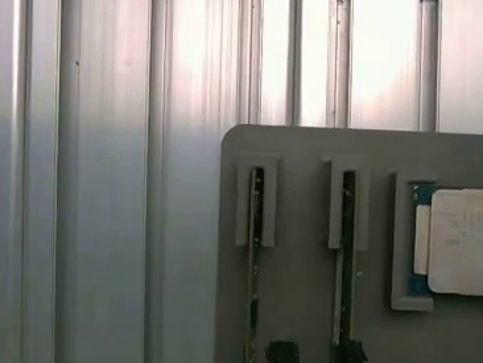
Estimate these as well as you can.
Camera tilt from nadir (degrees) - 3 degrees
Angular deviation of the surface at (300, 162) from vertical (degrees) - 87 degrees
